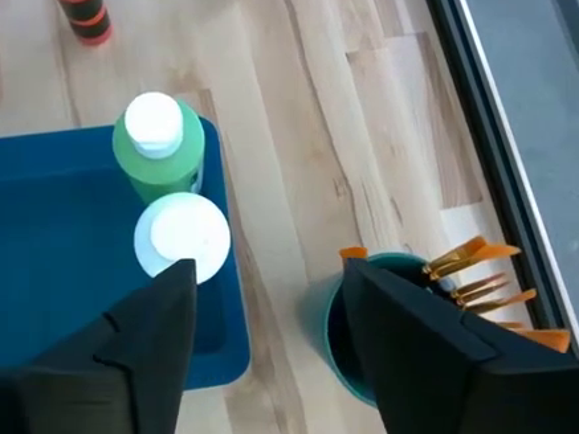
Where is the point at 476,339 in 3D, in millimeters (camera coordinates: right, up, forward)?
(28, -18, 69)

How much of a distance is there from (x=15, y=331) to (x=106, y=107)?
19.7cm

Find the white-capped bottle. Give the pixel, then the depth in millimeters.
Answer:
(182,232), 192 millimeters

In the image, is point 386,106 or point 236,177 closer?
point 236,177

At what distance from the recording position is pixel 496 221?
16.16 inches

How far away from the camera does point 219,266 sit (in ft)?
0.717

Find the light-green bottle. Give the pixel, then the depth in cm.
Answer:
(159, 146), 20.0 cm

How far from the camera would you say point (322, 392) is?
35.5 cm

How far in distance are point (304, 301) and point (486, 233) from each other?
17.8 centimetres

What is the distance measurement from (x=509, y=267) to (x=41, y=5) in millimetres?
480

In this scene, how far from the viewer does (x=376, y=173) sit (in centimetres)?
39.6

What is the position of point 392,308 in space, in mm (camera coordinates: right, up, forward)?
(19, -17, 83)

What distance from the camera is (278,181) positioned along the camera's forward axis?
377 mm

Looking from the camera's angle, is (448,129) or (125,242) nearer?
(125,242)

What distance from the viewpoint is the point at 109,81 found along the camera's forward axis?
36.0 cm

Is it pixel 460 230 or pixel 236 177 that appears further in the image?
pixel 460 230

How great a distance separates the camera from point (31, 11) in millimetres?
356

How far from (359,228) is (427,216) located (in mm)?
63

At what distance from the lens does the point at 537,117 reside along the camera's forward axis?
1462mm
